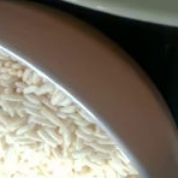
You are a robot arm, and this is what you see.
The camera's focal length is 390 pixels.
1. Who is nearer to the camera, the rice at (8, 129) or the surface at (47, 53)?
The surface at (47, 53)
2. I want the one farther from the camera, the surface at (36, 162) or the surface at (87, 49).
The surface at (36, 162)
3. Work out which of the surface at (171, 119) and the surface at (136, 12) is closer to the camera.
The surface at (136, 12)
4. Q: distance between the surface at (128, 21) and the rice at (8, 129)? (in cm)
4 centimetres
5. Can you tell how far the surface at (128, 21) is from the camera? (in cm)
11 centimetres
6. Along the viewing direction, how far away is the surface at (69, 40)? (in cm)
10 centimetres
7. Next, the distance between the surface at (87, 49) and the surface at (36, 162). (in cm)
4 centimetres
